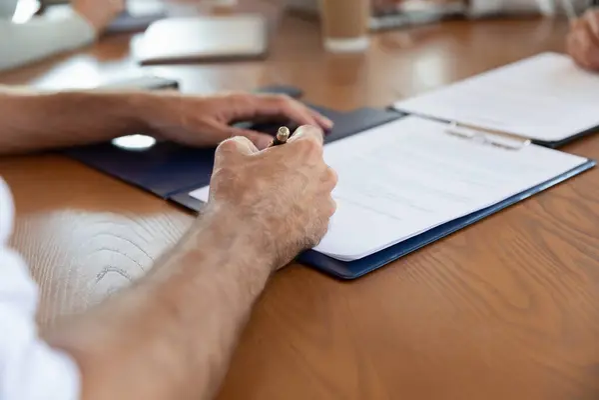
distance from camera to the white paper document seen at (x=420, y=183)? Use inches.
41.6 inches
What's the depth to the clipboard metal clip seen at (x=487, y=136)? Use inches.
46.0 inches
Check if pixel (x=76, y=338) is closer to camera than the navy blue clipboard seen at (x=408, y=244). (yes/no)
yes
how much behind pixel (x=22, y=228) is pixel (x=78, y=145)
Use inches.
6.7 inches
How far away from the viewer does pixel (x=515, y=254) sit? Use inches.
37.7 inches
